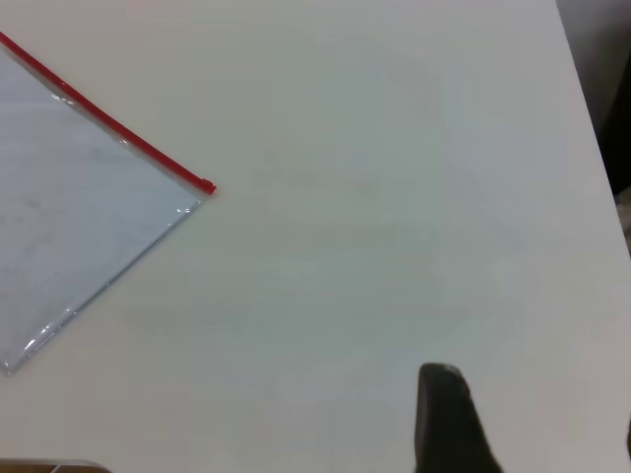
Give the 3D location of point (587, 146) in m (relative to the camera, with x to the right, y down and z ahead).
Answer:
(0.275, -0.095, 0.602)

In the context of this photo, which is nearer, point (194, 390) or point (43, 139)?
point (194, 390)

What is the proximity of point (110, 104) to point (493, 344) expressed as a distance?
0.445 meters

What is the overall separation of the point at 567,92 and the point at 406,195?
8.75 inches

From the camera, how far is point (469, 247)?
54.3 centimetres

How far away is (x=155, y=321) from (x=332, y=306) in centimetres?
15.2

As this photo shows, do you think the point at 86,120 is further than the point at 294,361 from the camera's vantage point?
Yes

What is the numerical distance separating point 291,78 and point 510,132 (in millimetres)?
236

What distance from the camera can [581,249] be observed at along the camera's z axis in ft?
1.777

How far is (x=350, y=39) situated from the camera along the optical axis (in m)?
0.680

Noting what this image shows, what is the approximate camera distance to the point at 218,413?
18.62 inches

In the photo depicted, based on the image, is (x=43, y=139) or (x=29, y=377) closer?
(x=29, y=377)

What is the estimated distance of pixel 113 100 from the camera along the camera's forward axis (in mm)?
633

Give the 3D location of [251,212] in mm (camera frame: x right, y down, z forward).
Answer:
(-55, -28, 563)

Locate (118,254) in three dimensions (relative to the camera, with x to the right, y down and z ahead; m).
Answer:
(-0.171, 0.012, 0.539)

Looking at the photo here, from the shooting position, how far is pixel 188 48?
673mm

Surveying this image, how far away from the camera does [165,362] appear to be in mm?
494

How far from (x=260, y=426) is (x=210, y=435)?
3.9 cm

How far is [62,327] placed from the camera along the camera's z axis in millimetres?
509

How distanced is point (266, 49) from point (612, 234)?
403 mm

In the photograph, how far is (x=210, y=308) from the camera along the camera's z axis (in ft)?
1.695
